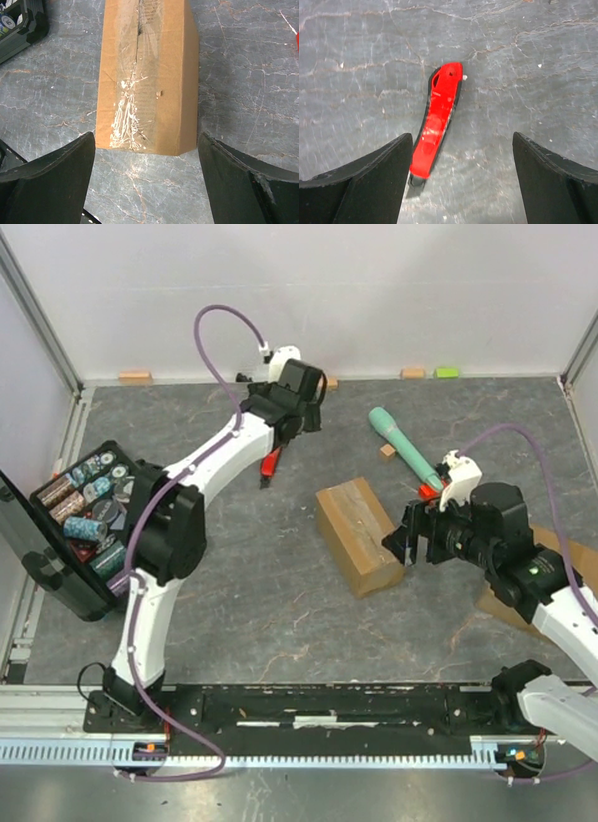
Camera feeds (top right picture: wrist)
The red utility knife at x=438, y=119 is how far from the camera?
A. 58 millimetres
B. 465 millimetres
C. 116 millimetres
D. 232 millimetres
D
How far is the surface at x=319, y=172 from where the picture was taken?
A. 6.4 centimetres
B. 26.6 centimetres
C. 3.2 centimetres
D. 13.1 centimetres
B
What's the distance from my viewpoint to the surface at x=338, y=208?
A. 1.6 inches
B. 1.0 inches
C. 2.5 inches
C
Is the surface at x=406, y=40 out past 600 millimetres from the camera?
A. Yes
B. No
B
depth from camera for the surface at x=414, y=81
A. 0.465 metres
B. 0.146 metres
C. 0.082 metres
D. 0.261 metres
D
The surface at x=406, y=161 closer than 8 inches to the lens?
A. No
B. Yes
B
